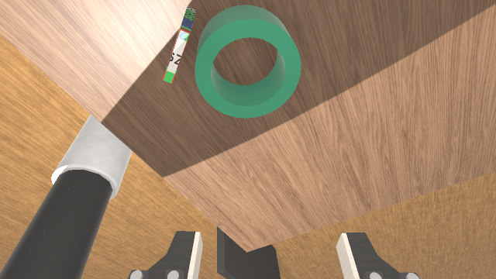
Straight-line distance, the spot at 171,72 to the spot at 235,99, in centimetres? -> 8.4 cm
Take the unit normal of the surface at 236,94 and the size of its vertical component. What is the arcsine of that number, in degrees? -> 0°
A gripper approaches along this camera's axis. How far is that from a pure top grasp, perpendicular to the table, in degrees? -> 41°
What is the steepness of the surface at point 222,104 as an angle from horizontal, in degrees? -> 1°
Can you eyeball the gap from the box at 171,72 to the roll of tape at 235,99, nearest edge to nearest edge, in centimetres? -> 1.3 cm
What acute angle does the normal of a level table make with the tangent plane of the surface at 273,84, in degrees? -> 0°
